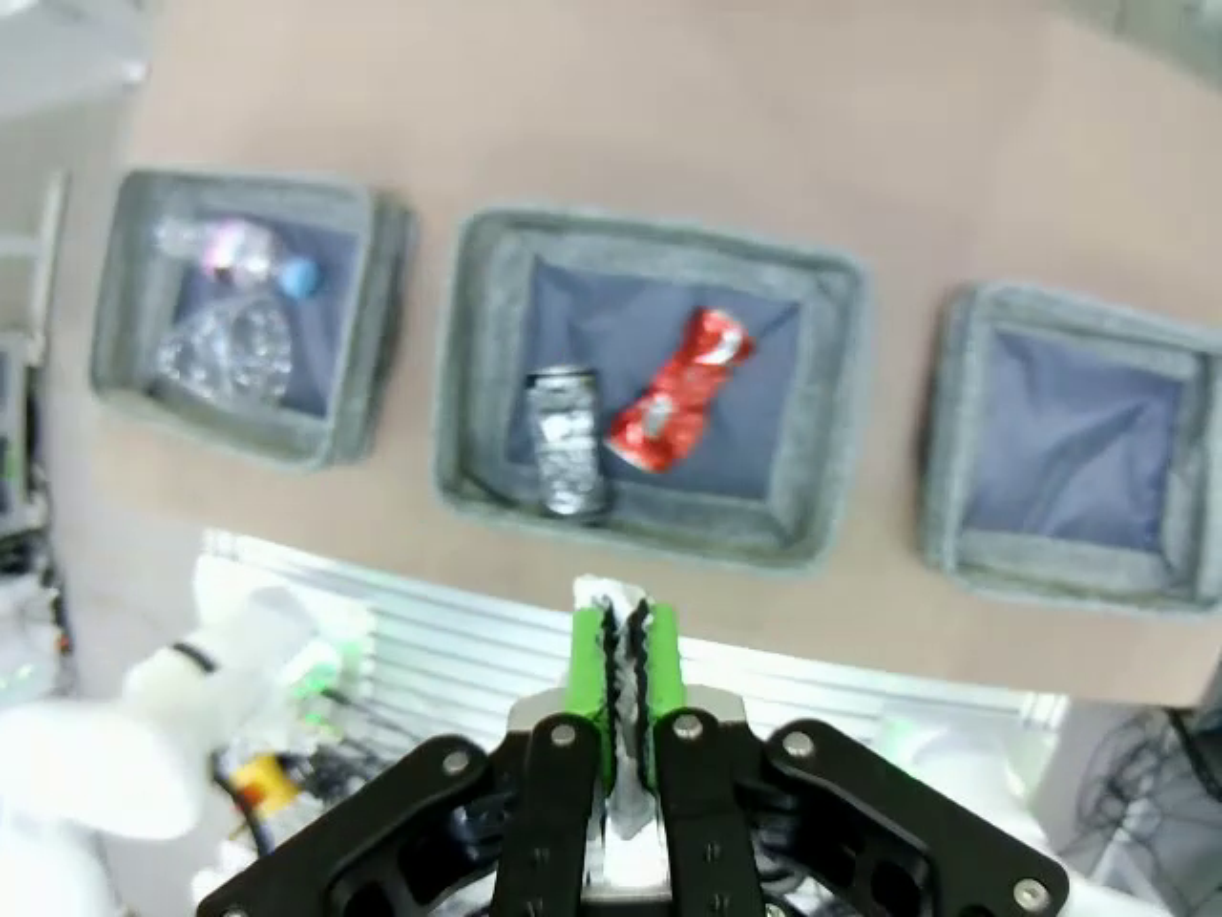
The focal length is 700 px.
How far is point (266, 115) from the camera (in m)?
0.535
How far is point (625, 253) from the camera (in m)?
0.506
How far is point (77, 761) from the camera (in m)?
0.404
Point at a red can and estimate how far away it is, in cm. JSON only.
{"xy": [655, 430], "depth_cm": 49.0}
